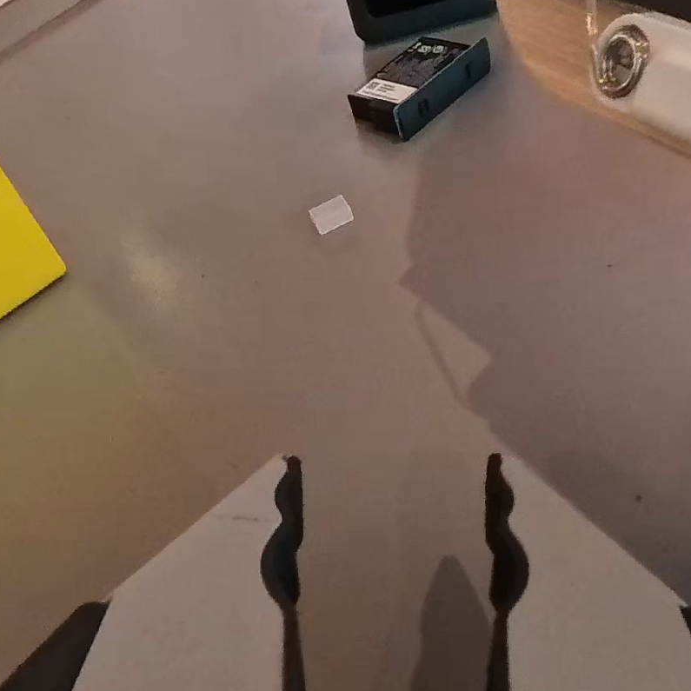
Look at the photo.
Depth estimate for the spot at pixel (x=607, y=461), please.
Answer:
Roughly 18.9 centimetres.
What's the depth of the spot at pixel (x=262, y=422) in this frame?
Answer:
Roughly 24.0 centimetres.
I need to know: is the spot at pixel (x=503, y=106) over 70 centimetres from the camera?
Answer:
No.
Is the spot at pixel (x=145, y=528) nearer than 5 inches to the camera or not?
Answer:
No.
